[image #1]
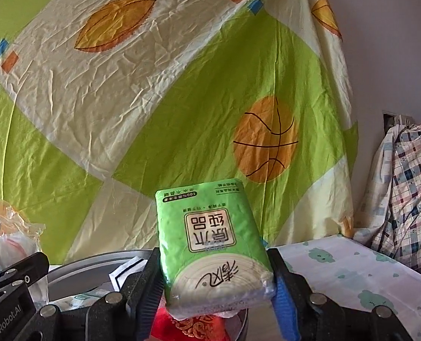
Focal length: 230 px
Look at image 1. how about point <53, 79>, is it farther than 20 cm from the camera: Yes
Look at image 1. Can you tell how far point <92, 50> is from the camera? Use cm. Roughly 33.5 cm
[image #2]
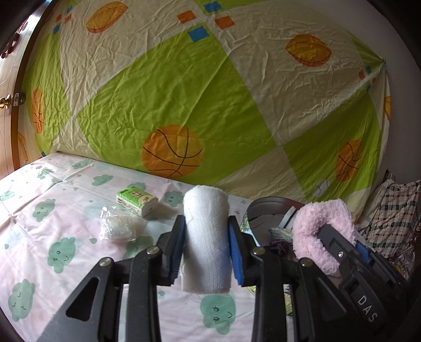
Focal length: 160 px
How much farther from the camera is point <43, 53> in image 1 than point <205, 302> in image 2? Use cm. 15.8 cm
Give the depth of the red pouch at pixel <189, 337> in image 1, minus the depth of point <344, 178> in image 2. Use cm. -24.5 cm
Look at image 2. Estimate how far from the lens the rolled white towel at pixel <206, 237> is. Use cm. Roughly 9.6 cm
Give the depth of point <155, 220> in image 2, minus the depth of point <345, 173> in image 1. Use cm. -14.6 cm
